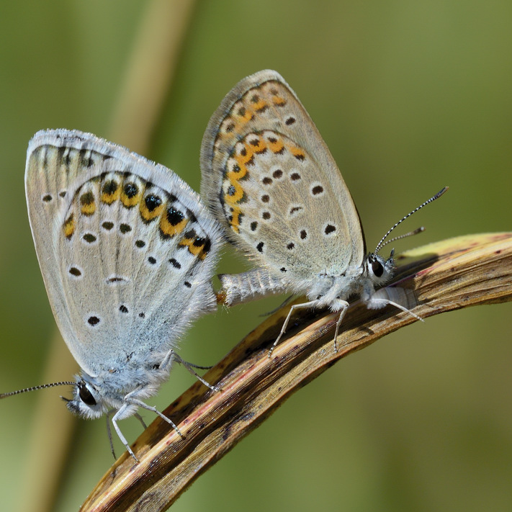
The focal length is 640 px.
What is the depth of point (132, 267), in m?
0.04
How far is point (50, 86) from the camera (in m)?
0.04
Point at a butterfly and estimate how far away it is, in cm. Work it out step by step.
Location: (117, 267)
Endpoints: (96, 137), (137, 459)
Size in pixels = sqrt((137 - 96)^2 + (459 - 137)^2) = 325 px
Actual size ≈ 1.8 cm
Depth = focal length * actual size / size in pixels = 640 * 1.8 / 325 = 3.5 cm
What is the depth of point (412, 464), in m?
0.03
